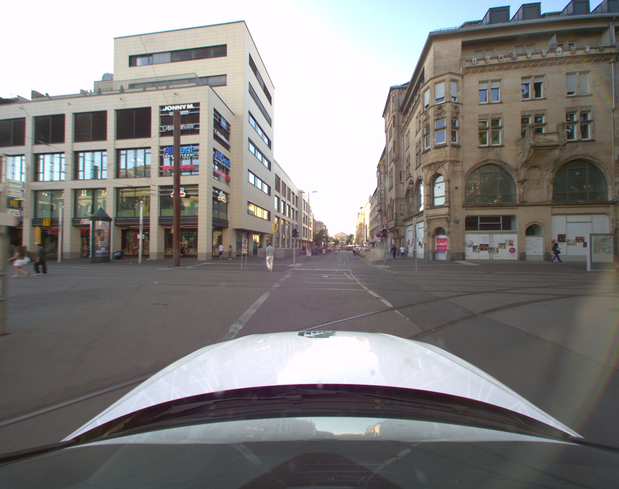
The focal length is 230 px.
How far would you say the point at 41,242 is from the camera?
86.5 ft

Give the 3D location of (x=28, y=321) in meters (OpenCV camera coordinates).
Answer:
(-5.77, 1.56, 4.68)

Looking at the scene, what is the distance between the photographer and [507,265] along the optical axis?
60.9ft

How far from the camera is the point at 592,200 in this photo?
20023mm

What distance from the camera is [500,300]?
7.01 meters

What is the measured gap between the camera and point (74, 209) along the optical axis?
27012mm

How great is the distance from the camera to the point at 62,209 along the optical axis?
2342 centimetres

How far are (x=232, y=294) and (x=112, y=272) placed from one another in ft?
39.2

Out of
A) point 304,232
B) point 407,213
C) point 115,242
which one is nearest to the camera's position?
point 115,242

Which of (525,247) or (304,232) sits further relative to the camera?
(304,232)

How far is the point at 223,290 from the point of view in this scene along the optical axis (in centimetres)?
840

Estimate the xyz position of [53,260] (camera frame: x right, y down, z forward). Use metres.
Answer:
(-27.29, 1.83, 24.24)

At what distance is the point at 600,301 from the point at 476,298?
11.2ft

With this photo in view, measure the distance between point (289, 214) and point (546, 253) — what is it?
50.8 m

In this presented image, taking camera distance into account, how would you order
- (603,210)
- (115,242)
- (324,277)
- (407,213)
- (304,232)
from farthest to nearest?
(304,232) > (407,213) > (115,242) > (603,210) > (324,277)

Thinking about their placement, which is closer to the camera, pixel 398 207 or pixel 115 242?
pixel 115 242

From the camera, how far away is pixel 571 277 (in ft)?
43.0

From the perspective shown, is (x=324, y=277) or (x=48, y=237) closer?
(x=324, y=277)

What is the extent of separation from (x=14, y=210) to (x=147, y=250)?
3178cm

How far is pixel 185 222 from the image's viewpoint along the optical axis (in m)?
24.9

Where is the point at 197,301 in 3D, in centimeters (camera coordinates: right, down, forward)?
(-334, 166, 666)

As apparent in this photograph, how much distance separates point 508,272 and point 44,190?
47.4 meters

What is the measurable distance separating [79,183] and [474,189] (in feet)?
139
